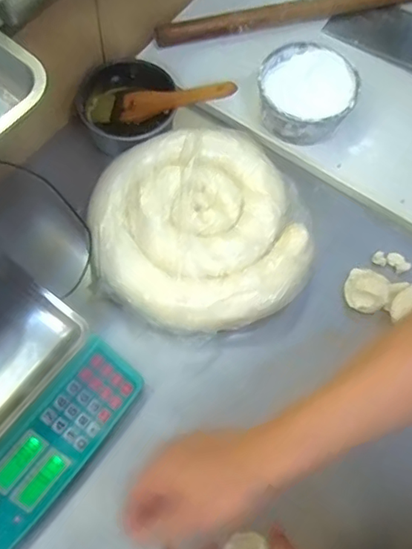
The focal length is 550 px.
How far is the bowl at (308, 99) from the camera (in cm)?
76.7
